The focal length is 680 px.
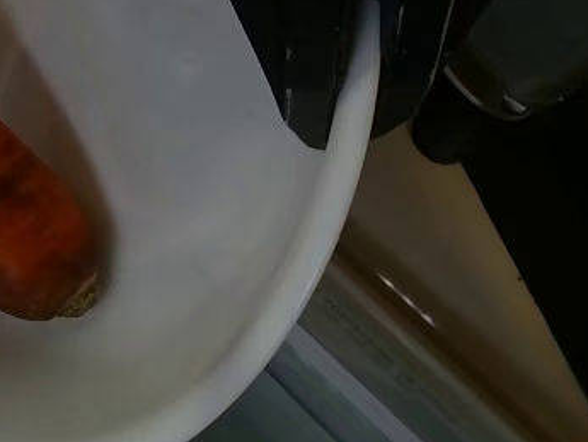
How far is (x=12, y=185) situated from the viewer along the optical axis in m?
0.131

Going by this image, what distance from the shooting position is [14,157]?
0.440 feet

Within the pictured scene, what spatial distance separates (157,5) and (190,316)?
6.0cm

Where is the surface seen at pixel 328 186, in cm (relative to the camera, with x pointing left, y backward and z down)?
(-0.4, -8.6, -0.4)

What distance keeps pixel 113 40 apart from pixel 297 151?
0.185 feet

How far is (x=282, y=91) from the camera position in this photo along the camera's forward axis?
3.19 inches

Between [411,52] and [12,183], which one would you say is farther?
[12,183]

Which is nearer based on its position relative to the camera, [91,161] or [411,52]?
[411,52]

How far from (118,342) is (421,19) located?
0.088 meters

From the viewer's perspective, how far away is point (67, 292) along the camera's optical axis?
0.434 ft

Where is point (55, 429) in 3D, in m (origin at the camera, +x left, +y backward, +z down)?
(0.041, -0.115, 0.036)

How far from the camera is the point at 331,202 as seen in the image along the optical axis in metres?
0.086

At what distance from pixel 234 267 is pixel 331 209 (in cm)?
3.9

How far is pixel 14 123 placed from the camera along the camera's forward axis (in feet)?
0.506

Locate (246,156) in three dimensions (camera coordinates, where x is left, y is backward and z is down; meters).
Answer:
(0.009, -0.121, -0.012)

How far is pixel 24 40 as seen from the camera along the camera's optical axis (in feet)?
0.509

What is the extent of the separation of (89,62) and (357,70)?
85mm

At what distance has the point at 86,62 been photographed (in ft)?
0.481

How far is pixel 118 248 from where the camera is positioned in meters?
0.141

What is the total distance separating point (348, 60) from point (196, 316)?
0.061 metres
